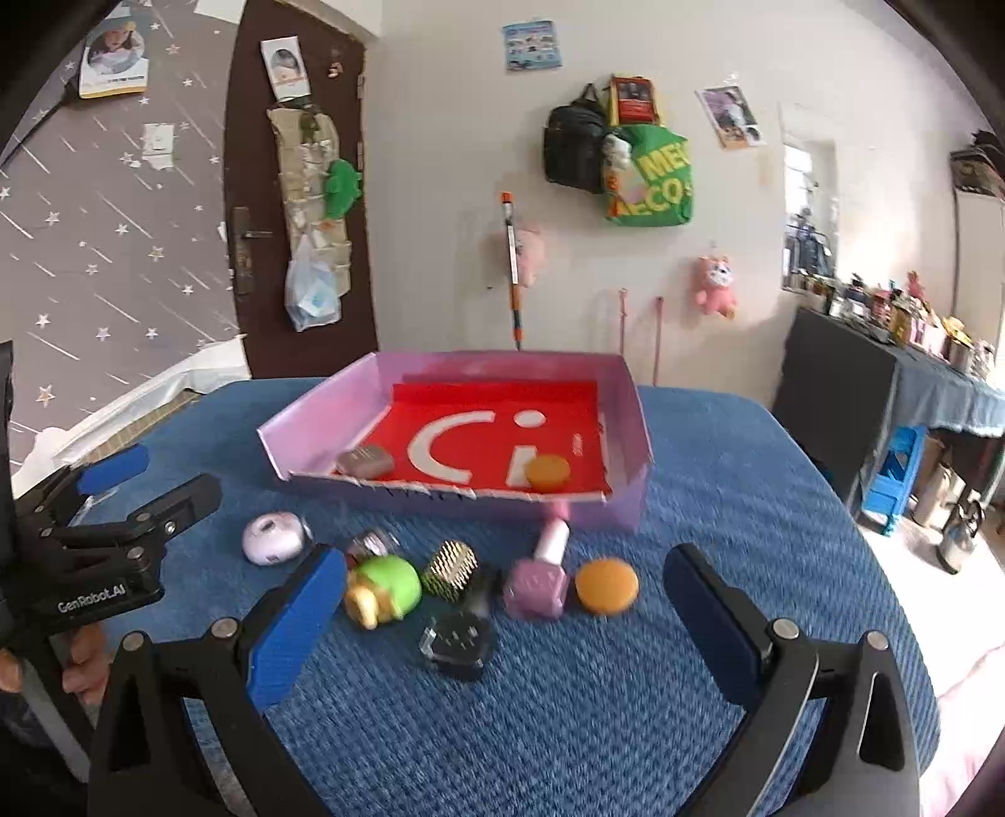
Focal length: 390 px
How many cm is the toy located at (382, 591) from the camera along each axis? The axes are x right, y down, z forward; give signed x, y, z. (-6.8, 8.7, 19.7)
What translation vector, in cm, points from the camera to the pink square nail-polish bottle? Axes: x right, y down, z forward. (1.8, 8.7, 20.9)
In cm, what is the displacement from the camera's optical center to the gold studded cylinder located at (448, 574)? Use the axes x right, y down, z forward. (-3.3, 8.3, 21.9)
